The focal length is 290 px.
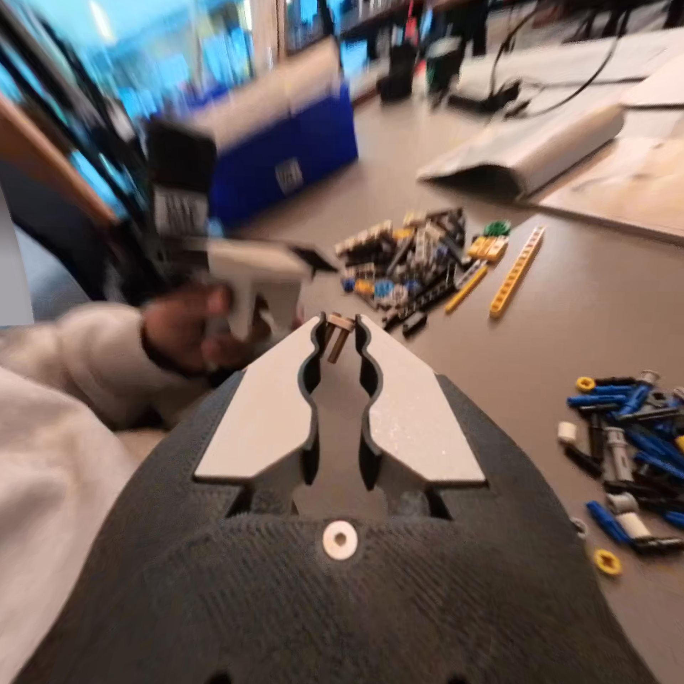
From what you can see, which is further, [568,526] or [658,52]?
[658,52]

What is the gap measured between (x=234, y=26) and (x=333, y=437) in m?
6.182

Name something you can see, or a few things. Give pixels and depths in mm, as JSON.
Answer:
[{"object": "long yellow beam", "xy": [518, 270], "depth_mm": 221}]

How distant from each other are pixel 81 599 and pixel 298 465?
0.041 metres

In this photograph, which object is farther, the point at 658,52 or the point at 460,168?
the point at 658,52

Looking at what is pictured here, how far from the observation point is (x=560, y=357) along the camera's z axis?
176 millimetres

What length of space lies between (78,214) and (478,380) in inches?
57.90

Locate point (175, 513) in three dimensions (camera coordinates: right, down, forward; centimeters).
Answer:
(-3.3, 3.4, 5.7)

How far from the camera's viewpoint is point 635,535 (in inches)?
4.51

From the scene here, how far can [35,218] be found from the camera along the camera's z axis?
2.702 feet

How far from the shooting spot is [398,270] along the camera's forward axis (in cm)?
27.0

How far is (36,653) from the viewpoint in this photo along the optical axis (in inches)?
1.63

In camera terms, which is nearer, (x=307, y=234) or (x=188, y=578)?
(x=188, y=578)

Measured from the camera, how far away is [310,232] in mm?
394

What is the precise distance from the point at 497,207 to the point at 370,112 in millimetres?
558

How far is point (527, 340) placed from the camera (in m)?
0.191

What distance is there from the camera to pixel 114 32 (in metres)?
3.772

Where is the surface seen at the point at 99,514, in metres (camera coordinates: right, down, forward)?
(-0.125, 0.088, 0.147)
